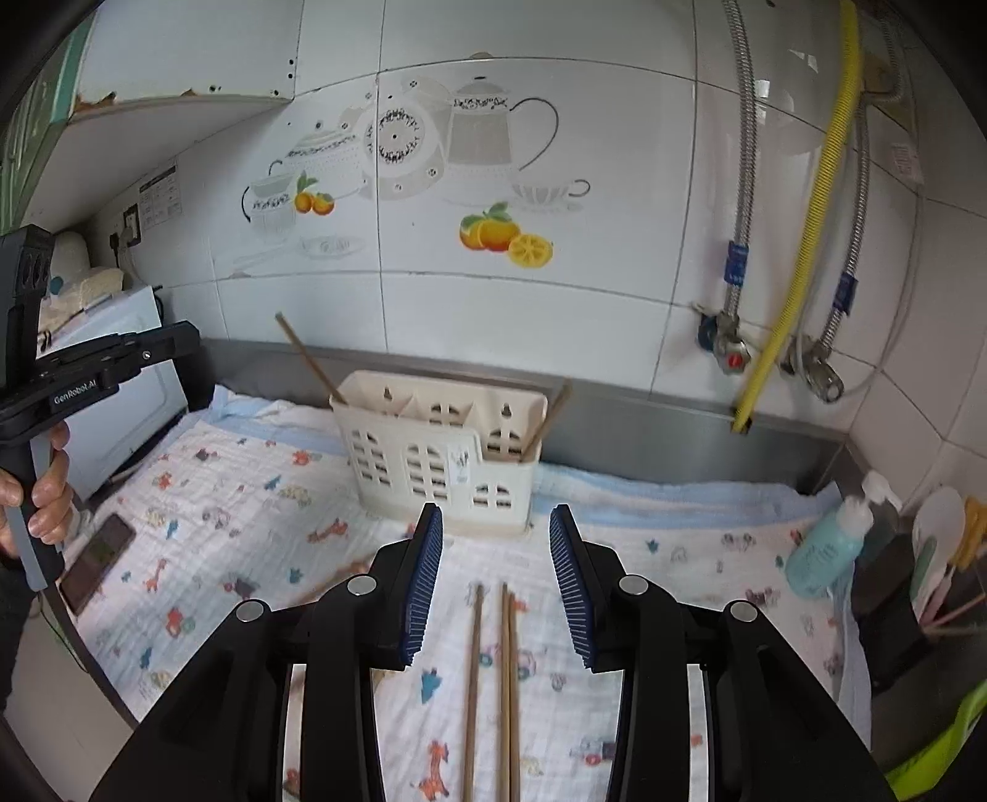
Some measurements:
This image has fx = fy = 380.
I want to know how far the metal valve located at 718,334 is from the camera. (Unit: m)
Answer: 0.321
